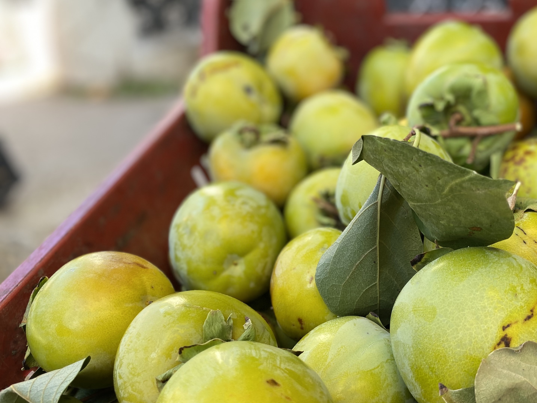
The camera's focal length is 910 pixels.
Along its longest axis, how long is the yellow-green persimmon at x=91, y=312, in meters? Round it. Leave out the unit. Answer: 0.07
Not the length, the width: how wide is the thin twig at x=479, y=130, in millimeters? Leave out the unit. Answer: 5
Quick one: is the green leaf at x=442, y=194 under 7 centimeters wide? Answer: Yes
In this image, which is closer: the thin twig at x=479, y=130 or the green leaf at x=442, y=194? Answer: green leaf
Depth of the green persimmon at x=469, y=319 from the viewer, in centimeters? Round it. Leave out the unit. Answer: 35
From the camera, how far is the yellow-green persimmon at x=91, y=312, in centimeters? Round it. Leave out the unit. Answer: 41
